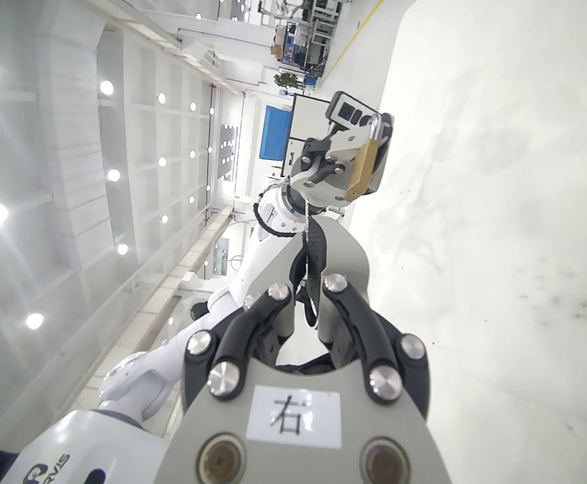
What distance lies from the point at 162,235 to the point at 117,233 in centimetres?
107.3

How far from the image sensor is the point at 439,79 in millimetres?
301

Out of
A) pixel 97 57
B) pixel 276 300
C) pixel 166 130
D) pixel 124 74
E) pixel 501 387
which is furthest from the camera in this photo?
pixel 166 130

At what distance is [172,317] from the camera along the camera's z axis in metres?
4.615

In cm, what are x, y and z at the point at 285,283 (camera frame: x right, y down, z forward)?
(-0.3, 2.3, 9.6)

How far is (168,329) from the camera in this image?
4.444 m

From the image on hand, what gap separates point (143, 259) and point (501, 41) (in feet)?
17.671

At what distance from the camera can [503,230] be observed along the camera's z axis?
0.611 ft

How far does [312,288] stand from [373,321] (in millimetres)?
46

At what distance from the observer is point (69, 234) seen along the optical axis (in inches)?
115.99

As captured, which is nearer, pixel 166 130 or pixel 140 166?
pixel 140 166

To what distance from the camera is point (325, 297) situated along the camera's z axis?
0.086m

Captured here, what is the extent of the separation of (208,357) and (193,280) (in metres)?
5.490

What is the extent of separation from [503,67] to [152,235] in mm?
5425

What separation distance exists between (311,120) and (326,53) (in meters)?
4.517

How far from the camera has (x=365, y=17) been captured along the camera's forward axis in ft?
9.696

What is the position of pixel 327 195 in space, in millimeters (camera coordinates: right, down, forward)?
(37, -38, 237)

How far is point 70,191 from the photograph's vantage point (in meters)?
2.886

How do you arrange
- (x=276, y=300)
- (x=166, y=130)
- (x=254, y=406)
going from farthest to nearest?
(x=166, y=130) > (x=276, y=300) > (x=254, y=406)

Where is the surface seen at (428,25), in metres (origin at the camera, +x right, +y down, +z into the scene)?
(0.223, -0.339, 0.336)

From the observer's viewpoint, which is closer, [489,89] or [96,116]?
[489,89]

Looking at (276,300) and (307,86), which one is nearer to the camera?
(276,300)

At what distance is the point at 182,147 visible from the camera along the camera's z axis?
5.202 meters
